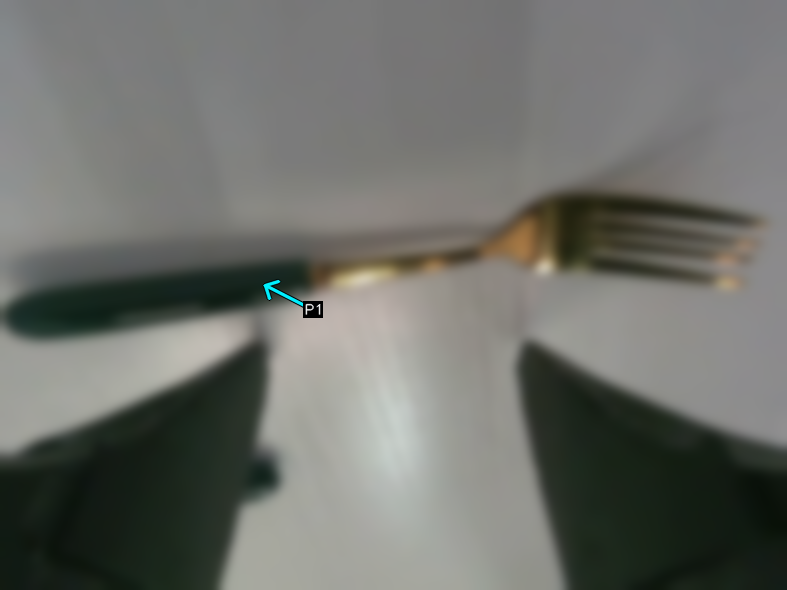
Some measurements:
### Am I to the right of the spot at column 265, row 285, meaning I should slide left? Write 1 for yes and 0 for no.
1

